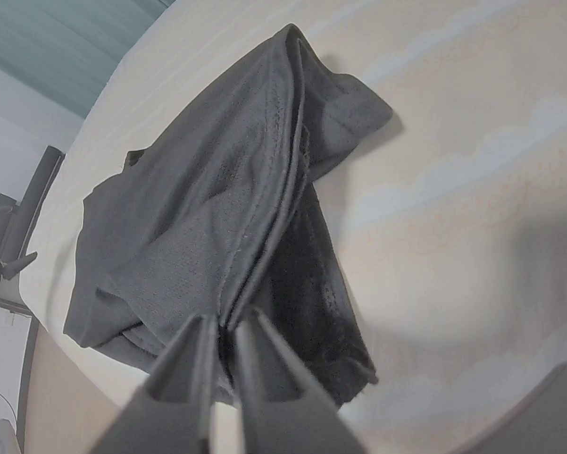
How much distance lies between the point at <417, 10> and the point at <147, 56>, point to point in cm? Format: JSON -> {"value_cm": 70.0}
Taking the point at <147, 56> as the reference, how far behind it is the point at <13, 188> in depth in cm? Format: JSON -> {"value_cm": 80.0}
From this vantage point, how far off is the point at <15, 85> in cm? Format: JSON -> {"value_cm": 112.4}
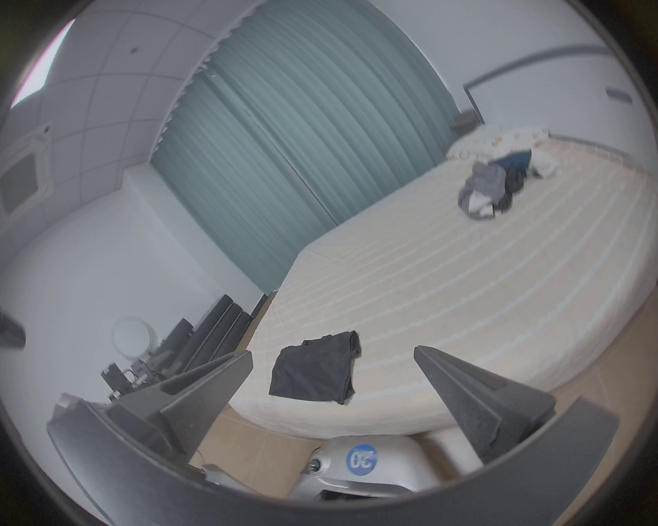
How much distance lies between the point at <328, 110> and the point at <417, 343>, point to point in cm? Format: JSON -> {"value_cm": 185.5}
Taking the point at <487, 262> as the reference, how far behind it is the point at <167, 288> in depth in cm? Format: JSON -> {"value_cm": 131.0}
From this vantage point, how far off is the point at <328, 110> in cm? Format: JSON -> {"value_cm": 132.0}
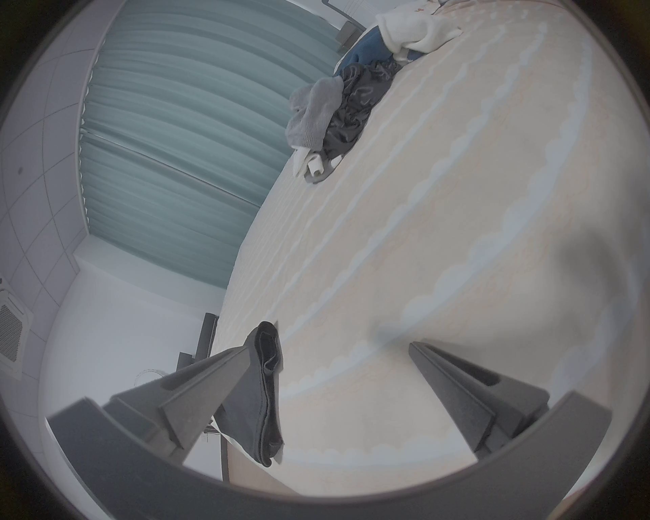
How much distance lies between the point at <257, 266> and the point at <195, 319>, point to point in cm? Format: JSON -> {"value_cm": 238.7}
Taking the point at <409, 277> as the reference, how far behind it is the point at <367, 101> in depth in cm? Format: JSON -> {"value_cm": 15.1}
From this vantage point, how far off is the point at <257, 266> in cm? Format: JSON -> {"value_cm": 55.7}
